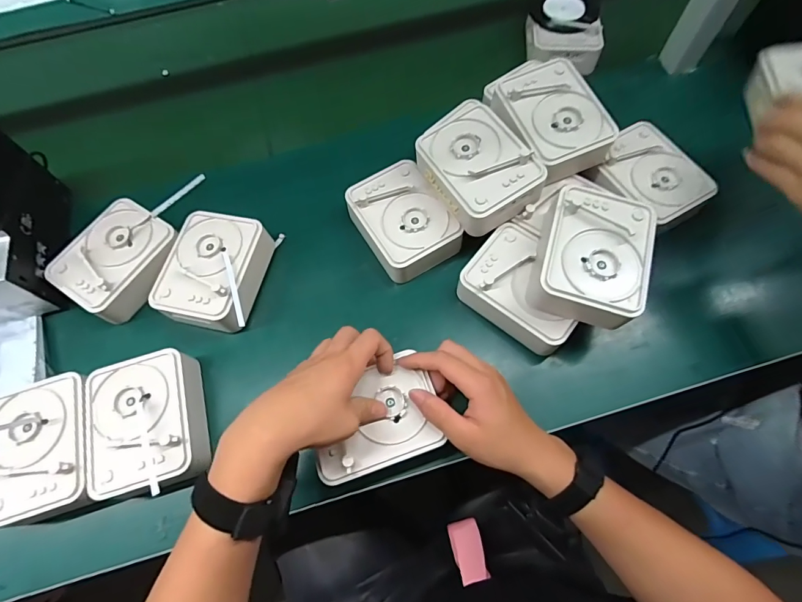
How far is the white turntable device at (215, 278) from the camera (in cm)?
48.0
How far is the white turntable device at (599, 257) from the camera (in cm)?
41.3
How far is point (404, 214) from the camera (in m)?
0.47
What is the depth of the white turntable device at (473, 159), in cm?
46.6
